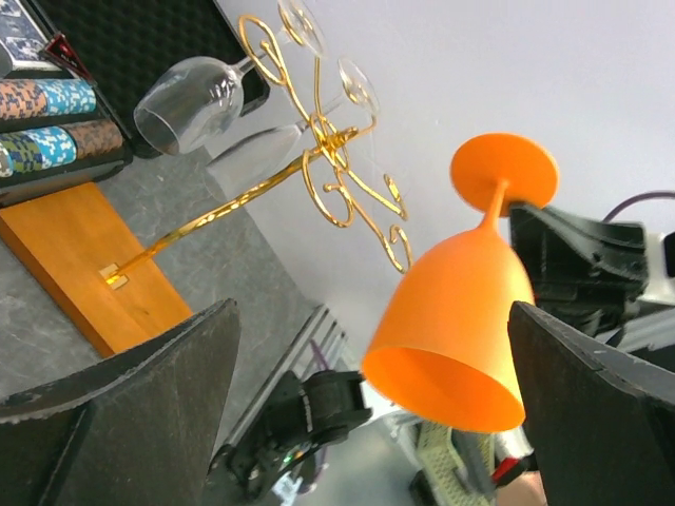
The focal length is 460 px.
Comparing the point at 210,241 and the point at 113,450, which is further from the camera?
the point at 210,241

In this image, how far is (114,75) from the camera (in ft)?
1.957

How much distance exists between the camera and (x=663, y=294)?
13.19 inches

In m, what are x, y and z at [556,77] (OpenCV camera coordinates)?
(0.333, -0.267, 0.662)

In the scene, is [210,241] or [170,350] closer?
[170,350]

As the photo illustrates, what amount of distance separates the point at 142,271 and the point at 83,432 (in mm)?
525

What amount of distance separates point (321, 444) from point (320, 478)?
148mm

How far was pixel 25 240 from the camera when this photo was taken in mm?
463

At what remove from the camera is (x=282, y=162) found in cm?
52.8

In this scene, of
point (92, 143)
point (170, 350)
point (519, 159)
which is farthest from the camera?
point (92, 143)

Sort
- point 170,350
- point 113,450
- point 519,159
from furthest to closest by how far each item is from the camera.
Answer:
1. point 519,159
2. point 170,350
3. point 113,450

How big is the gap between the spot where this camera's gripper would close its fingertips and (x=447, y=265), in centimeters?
9.0

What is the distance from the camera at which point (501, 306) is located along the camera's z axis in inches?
8.24

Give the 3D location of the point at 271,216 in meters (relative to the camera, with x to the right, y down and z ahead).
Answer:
(-0.119, -0.067, 0.859)

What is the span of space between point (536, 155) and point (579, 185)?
0.503 metres

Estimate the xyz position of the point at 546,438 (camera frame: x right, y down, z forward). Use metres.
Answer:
(0.052, 0.046, 0.109)

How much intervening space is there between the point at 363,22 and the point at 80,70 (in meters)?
0.402

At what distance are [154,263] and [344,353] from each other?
1.452ft

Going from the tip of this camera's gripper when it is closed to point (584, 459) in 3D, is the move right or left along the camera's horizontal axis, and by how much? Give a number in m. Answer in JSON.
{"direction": "right", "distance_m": 0.038}

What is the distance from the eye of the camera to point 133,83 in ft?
2.003

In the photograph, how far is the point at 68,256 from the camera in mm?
492

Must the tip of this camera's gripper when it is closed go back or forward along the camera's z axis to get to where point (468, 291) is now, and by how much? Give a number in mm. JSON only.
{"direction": "forward", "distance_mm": 63}

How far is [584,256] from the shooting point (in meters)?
0.320

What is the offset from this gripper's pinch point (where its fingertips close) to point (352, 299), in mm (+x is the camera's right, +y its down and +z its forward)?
(19, 74, 752)

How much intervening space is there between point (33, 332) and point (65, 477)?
455 millimetres

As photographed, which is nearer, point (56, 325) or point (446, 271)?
point (446, 271)

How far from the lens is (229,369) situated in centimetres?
13.8
